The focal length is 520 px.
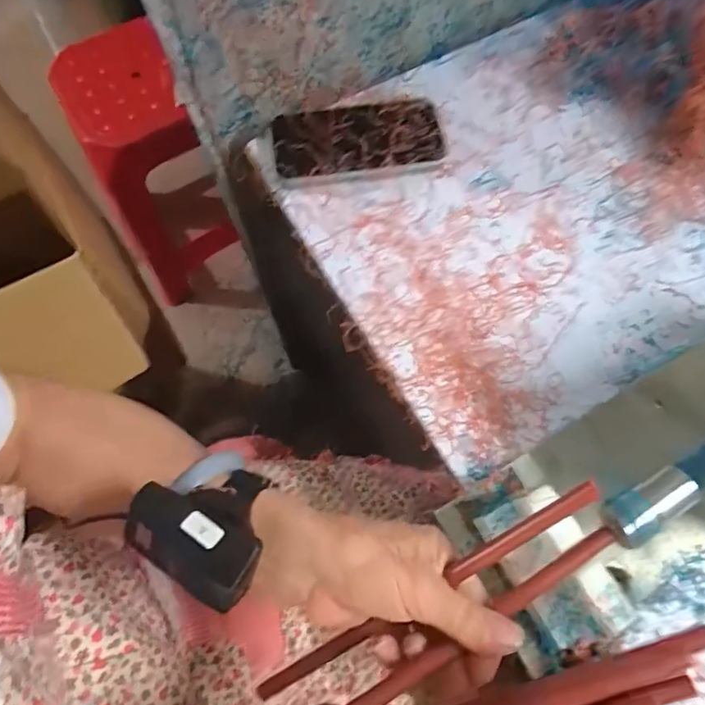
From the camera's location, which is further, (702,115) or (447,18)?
(447,18)

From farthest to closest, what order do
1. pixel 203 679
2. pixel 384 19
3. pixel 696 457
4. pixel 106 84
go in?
pixel 106 84 → pixel 384 19 → pixel 203 679 → pixel 696 457

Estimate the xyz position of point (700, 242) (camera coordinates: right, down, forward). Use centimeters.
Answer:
(30.3, -9.7, 43.6)

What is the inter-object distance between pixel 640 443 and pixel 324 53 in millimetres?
429

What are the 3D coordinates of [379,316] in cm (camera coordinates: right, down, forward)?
(2.3, -3.1, 41.6)

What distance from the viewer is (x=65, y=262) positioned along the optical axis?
0.502 metres

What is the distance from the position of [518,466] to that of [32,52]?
1574mm

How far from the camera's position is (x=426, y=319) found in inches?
16.38

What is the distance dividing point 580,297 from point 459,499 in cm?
19.5

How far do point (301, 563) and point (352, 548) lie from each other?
0.028 metres

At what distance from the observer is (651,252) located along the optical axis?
43.3 centimetres

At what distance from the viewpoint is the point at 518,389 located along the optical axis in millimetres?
398

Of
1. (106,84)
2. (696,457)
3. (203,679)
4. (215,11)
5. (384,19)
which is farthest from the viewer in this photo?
(106,84)

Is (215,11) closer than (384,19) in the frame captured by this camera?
Yes

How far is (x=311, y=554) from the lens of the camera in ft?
0.923

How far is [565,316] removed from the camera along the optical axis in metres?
0.415

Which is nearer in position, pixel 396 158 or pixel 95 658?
pixel 95 658

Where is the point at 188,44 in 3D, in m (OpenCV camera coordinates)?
(-0.129, -0.245, 0.394)

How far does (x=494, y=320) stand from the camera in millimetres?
414

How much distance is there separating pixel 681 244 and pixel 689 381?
18.0cm

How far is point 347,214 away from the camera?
44.4 centimetres

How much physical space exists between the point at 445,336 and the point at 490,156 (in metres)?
0.183

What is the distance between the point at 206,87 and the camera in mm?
432
